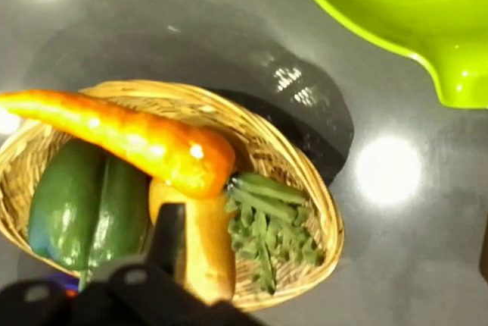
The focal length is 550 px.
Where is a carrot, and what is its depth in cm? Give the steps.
Position in the image: (183, 154)
Edges: (46, 90), (229, 177)
Apparent size = sqrt((229 - 46)^2 + (177 - 90)^2) = 203 px
Real size: about 11.4 cm
Distance from the camera = focal length * real size / apparent size = 550 * 11.4 / 203 = 30.9 cm
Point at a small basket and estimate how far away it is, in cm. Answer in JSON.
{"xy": [267, 155], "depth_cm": 34.1}
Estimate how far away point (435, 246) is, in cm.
38.7
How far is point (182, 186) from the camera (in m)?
0.314
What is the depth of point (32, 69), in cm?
41.2
